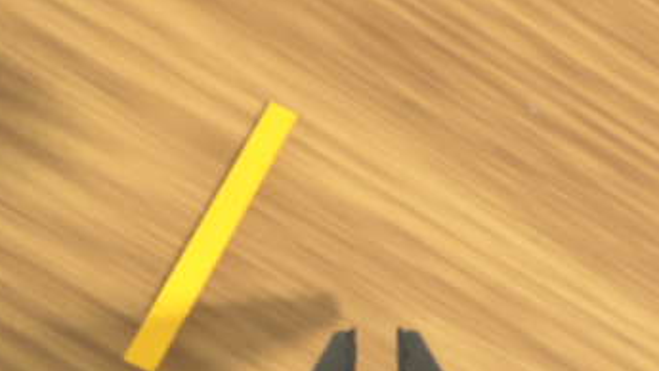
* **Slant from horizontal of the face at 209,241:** 1 degree
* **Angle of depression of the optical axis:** 76 degrees
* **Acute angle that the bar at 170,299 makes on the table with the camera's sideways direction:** 63 degrees
